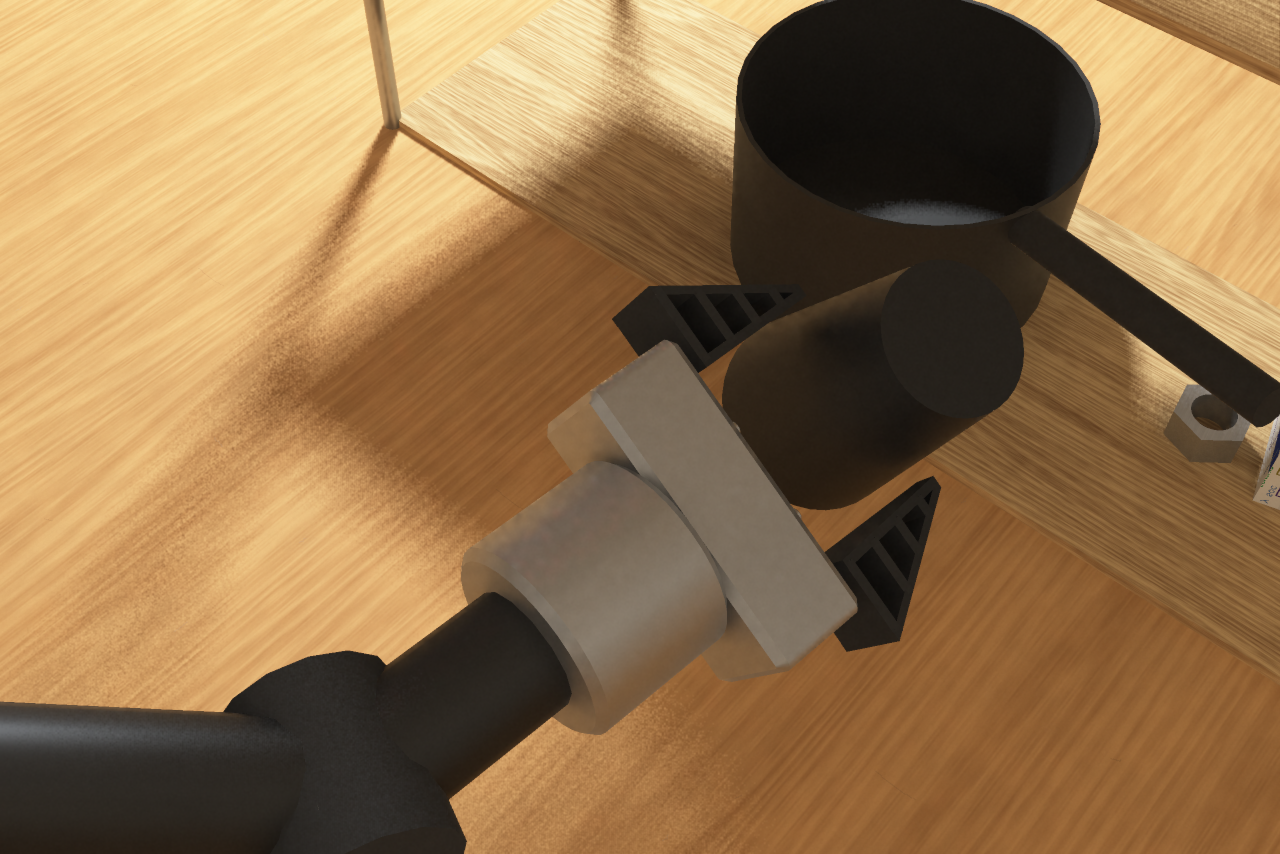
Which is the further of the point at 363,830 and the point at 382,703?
the point at 382,703

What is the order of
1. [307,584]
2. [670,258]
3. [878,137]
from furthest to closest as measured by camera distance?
[878,137] → [670,258] → [307,584]

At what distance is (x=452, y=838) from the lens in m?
0.41

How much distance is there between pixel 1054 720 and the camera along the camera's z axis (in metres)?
0.73

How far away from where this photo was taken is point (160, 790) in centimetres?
38.1

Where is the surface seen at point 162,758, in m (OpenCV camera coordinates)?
(-0.122, 0.085, 0.384)

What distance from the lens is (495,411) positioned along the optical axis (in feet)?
2.78

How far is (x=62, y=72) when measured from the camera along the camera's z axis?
1.02 metres

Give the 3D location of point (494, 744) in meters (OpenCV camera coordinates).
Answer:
(-0.042, 0.092, 0.433)

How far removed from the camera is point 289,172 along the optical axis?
3.165ft

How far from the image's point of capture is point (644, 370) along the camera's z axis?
1.527 ft

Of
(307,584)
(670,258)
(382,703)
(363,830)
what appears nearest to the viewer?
(363,830)

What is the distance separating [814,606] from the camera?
1.533ft

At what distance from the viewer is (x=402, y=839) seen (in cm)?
39.9

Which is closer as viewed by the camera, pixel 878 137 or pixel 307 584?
pixel 307 584

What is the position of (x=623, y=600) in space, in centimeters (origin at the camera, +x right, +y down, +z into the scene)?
(-0.5, 5.0, 43.5)

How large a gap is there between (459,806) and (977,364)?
13.98 inches

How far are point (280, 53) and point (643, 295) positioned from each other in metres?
0.64

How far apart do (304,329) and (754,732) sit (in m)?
0.36

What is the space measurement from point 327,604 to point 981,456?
14.17 inches

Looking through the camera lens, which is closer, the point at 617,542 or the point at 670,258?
the point at 617,542

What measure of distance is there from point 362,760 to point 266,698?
3.4 cm

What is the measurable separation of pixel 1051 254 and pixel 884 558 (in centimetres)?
32.2
